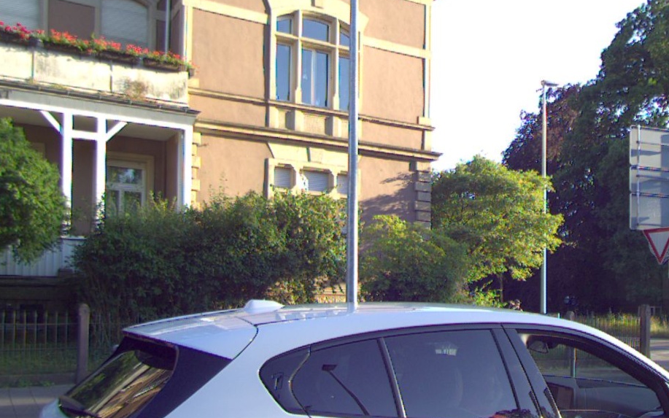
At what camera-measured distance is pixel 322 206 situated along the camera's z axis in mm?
17205

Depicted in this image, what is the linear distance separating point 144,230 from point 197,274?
1.33 meters

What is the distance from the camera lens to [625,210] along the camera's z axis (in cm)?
2009

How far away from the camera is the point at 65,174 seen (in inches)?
665

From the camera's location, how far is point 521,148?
205 feet

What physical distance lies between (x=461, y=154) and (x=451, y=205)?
10.2 ft

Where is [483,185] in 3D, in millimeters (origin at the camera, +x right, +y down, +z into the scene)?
(4606, -677, 22048)

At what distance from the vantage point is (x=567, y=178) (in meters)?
51.5

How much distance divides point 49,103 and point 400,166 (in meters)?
9.40

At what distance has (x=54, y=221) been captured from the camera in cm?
1494

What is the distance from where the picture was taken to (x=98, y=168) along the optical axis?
17.1 m

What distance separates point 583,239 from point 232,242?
50360mm

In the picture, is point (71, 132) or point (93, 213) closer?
point (93, 213)

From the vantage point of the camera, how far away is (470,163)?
73.9ft

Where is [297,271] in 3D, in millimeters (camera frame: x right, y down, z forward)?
(-871, 1448, 17429)

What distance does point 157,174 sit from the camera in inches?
771

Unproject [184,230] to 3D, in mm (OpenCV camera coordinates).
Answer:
(-2959, 450, 14746)

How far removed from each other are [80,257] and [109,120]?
482 cm

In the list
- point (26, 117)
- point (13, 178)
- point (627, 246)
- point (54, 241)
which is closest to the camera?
point (13, 178)

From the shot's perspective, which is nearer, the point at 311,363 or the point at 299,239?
the point at 311,363

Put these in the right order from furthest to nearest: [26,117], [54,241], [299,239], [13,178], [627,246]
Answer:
[627,246] → [26,117] → [299,239] → [54,241] → [13,178]

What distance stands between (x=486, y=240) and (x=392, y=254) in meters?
6.02

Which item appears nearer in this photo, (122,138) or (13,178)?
(13,178)
